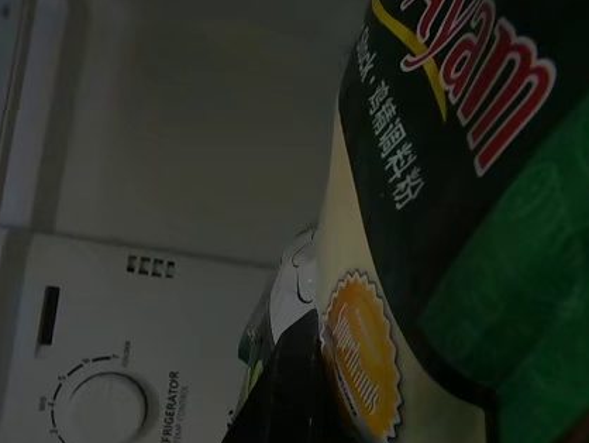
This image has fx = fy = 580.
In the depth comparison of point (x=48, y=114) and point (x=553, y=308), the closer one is point (x=553, y=308).
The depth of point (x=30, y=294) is 27.8 centimetres.
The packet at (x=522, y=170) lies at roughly 5.8 centimetres from the camera.
